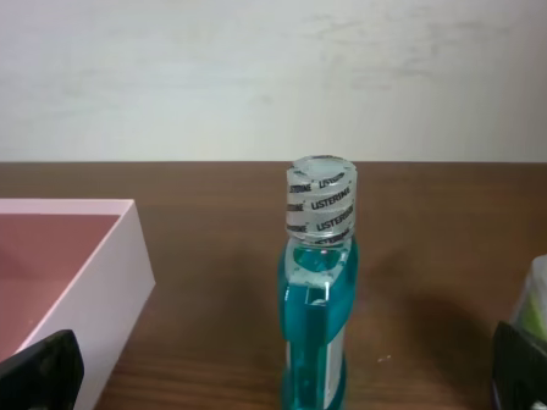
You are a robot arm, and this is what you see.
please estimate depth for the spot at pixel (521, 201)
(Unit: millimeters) It's 486 mm away.
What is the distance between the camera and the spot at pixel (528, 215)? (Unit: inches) I'd say 18.1 in.
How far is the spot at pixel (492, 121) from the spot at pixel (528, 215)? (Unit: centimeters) ~16.9 cm
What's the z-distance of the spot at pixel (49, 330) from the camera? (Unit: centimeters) About 21.9 cm.
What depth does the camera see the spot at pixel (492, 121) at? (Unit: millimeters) 564 mm or so.
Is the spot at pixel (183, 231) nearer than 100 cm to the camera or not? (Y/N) Y
